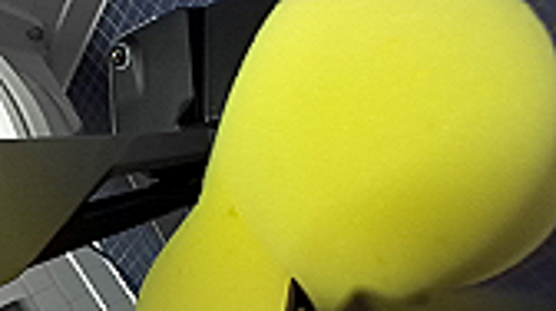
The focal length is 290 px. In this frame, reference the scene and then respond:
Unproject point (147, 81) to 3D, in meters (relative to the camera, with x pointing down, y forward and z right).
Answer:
(-0.160, 0.597, -0.254)

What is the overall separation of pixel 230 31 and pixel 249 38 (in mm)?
55

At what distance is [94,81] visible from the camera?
1009 millimetres

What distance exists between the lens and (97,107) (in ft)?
3.318

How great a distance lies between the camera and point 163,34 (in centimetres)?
57.7

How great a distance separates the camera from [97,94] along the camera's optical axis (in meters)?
1.008

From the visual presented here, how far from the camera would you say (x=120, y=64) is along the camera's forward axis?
61.2 cm

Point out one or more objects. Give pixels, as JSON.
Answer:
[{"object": "sponge", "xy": [372, 140]}]

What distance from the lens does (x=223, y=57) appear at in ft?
1.815

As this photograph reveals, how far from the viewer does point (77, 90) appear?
1.046m

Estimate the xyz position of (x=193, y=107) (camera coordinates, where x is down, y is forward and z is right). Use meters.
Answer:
(-0.095, 0.543, -0.144)

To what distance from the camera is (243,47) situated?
1.744 feet
